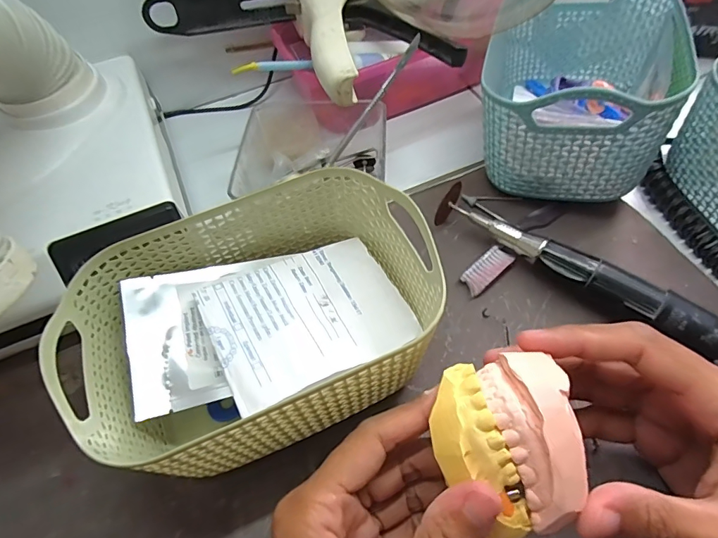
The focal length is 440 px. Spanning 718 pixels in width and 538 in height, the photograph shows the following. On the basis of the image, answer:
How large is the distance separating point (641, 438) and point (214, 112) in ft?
1.336

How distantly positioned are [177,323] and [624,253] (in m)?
0.290

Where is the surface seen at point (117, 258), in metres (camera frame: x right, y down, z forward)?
(-0.125, -0.006, 0.225)

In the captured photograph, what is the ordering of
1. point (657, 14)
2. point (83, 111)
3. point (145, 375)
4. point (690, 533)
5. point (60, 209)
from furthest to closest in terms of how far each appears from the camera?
1. point (657, 14)
2. point (83, 111)
3. point (60, 209)
4. point (145, 375)
5. point (690, 533)

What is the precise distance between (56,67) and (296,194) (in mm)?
181

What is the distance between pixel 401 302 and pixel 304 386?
0.245 ft

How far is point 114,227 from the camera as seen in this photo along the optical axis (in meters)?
0.255

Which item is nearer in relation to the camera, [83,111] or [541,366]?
[541,366]

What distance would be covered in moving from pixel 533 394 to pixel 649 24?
328 millimetres

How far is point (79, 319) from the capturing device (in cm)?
21.1

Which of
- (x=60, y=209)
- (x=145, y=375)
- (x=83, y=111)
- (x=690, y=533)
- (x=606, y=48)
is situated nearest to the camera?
(x=690, y=533)

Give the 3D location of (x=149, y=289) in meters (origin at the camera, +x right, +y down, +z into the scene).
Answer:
(-0.115, 0.011, 0.238)

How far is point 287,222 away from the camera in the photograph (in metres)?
0.261

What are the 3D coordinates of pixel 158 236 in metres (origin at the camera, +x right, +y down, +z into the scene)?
(-0.105, -0.017, 0.228)

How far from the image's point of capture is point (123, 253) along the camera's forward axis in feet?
0.737

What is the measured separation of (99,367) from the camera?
0.694 feet

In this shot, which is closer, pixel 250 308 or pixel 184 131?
pixel 250 308

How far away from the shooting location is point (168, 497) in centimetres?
22.9

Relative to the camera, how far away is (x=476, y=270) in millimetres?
288

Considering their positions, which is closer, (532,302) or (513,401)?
(513,401)

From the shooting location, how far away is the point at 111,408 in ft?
0.673

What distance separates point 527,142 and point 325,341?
6.90 inches

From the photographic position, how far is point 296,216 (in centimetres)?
25.9
